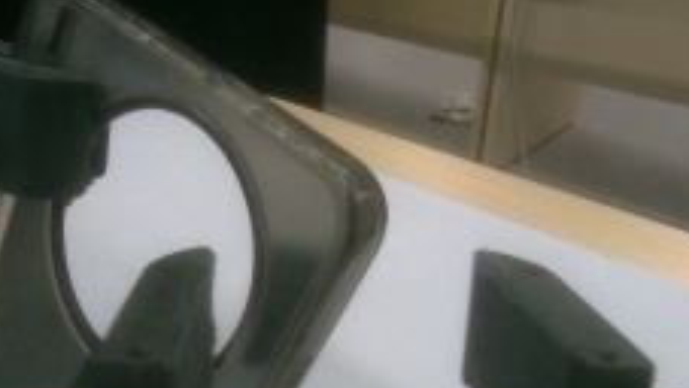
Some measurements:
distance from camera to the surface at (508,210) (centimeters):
47
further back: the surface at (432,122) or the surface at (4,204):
surface at (432,122)
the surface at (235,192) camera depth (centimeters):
45
